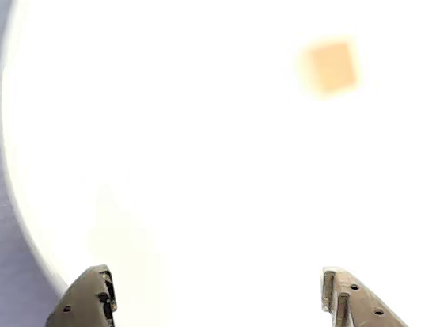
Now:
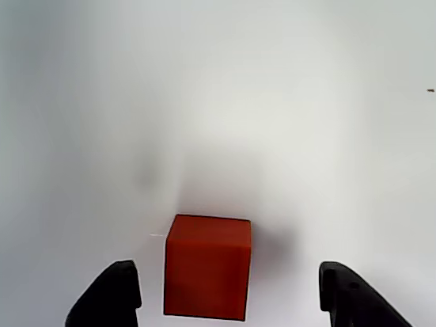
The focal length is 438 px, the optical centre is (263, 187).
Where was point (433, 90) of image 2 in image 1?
out of view
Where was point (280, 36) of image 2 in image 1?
out of view
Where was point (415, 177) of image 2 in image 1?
out of view
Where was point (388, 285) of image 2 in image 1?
out of view
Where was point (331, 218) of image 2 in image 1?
out of view
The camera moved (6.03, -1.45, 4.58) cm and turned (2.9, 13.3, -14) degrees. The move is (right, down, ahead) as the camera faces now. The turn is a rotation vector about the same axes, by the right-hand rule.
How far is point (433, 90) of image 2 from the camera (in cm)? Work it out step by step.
Same point in image 1: out of view, so can't triangulate
Depth by eye ≈ 12.0 cm
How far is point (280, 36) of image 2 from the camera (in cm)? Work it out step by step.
Same point in image 1: out of view, so can't triangulate
Depth by eye ≈ 11.5 cm
